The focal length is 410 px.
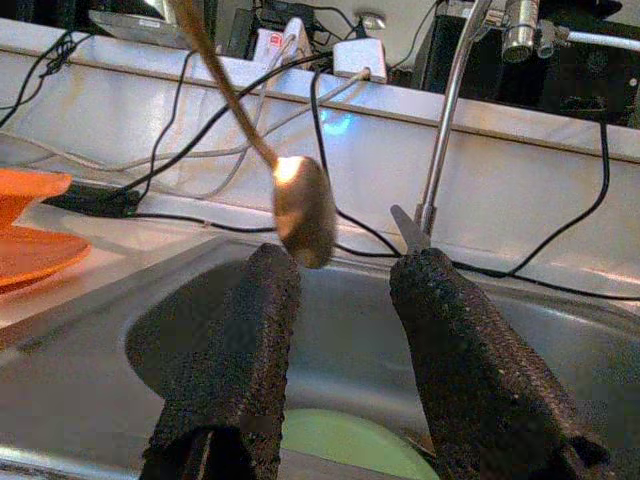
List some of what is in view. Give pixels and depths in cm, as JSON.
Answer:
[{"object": "spoon", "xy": [301, 205], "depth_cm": 16.2}]

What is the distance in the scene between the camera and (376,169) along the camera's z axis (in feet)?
1.861

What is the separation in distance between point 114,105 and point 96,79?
45 millimetres

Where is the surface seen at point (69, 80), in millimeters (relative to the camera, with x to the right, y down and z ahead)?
(-361, -226, 570)

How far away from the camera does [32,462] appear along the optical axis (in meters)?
0.118

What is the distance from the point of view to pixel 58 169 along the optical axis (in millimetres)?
576

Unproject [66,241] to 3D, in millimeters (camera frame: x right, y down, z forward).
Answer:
(-189, 3, 296)

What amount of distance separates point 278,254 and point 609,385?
47.1cm

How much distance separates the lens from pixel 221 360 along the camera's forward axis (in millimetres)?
63

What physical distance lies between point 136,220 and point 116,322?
33.9 cm

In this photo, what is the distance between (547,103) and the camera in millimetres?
570

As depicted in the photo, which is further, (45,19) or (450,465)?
(45,19)

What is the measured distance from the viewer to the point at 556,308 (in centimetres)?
47.4

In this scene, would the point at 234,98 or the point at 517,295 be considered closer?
the point at 234,98

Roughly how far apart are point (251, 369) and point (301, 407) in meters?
0.460

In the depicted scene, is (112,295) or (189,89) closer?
(112,295)

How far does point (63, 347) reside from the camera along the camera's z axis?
18.8 centimetres

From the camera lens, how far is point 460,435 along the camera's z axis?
68 mm
